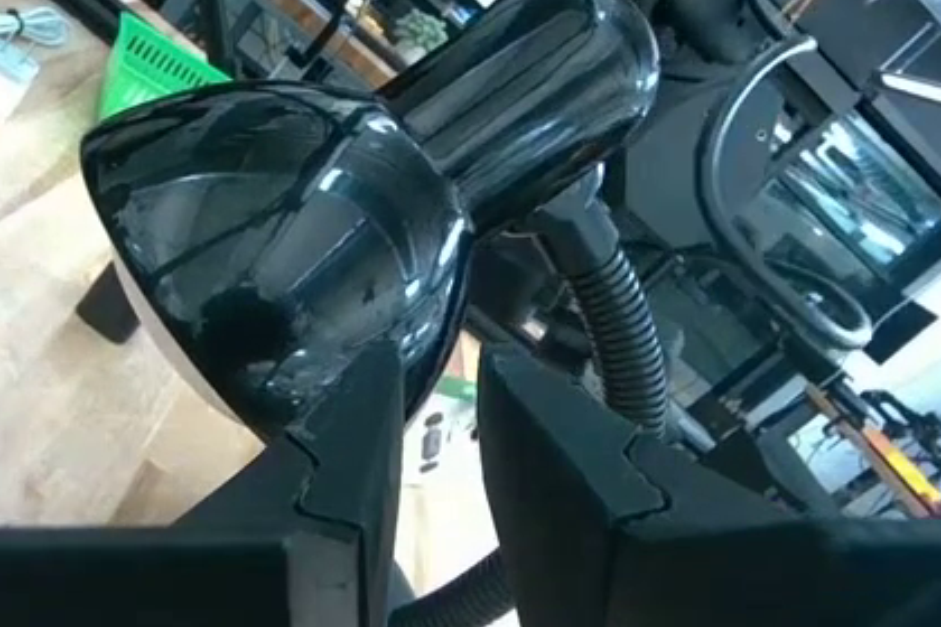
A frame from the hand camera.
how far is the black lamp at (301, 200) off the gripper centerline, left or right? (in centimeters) left 3.2 centimeters
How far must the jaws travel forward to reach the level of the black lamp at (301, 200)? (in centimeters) about 8.7 centimeters
